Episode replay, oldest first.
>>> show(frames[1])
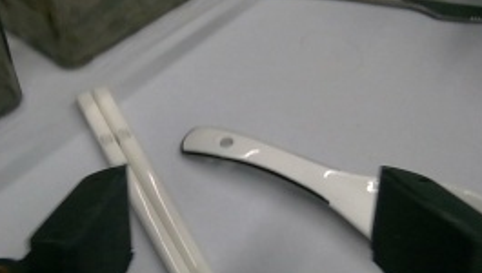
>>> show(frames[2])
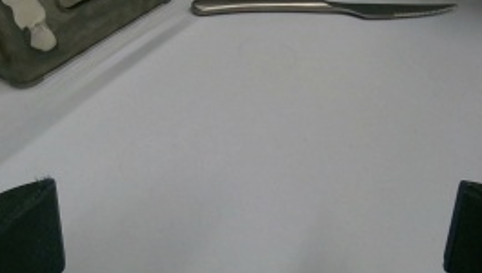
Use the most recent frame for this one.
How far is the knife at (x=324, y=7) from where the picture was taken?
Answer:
Roughly 329 millimeters.
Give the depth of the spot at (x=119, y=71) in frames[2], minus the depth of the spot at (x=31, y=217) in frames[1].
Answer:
93 millimeters.
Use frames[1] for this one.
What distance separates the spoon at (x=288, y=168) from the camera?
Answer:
Roughly 170 millimeters.
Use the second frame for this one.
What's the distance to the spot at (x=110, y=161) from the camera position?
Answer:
Roughly 186 millimeters.
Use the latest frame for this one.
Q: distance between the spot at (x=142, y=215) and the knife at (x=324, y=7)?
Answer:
Roughly 238 millimeters.
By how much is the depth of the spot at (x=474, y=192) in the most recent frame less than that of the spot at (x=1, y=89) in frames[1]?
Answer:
87 millimeters.
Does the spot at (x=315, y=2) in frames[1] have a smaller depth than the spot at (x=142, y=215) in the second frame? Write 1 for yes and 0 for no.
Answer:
0
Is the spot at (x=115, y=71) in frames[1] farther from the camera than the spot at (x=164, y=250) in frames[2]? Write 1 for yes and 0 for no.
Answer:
1
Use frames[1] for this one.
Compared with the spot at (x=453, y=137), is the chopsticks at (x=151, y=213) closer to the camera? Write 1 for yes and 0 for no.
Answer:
1
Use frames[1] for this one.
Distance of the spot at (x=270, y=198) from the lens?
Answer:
Roughly 172 millimeters.
